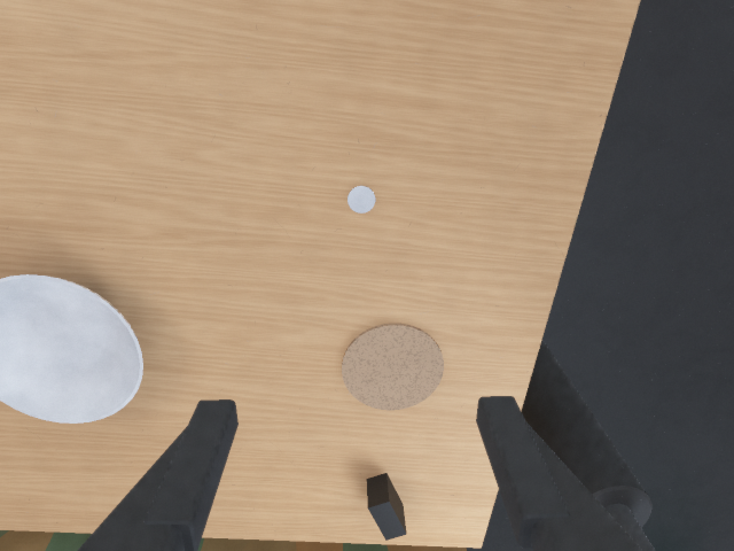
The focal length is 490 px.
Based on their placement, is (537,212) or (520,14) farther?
(537,212)

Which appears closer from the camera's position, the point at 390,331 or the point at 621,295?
the point at 390,331

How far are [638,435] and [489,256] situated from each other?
48.10 inches

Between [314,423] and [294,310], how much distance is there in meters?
0.135

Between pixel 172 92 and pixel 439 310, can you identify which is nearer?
pixel 172 92

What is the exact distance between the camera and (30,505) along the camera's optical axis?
0.543 metres

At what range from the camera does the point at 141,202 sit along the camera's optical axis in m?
0.404

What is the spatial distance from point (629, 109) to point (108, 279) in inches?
39.63

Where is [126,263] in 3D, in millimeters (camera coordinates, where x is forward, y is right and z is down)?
(426, -211, -11)

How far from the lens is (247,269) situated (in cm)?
43.2

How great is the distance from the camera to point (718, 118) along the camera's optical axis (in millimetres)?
1004

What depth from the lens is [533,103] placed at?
38.2 centimetres

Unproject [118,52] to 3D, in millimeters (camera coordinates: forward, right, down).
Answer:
(357, -182, -164)

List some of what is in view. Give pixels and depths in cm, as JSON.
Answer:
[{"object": "coin", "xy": [361, 199], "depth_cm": 40.7}, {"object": "block", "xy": [385, 506], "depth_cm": 50.8}, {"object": "bowl", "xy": [64, 351], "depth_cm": 45.7}, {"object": "coaster", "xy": [392, 366], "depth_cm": 47.6}]

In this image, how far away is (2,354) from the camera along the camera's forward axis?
17.51 inches

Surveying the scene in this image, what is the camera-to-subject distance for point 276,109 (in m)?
0.377

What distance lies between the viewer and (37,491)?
21.05 inches

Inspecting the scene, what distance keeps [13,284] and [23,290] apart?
1.5cm
